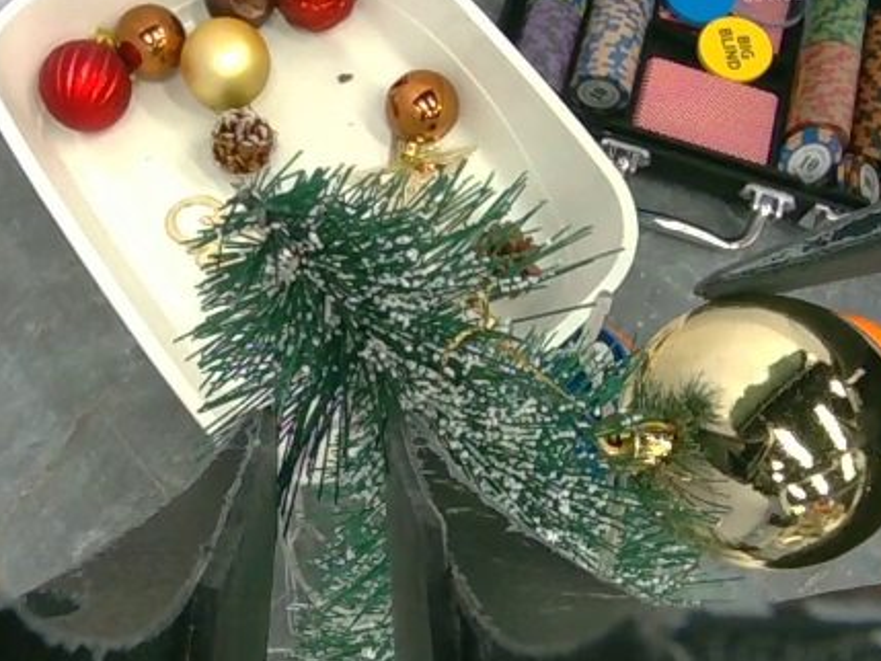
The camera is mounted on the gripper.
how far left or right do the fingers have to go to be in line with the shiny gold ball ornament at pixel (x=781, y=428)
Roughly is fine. Right 8 cm
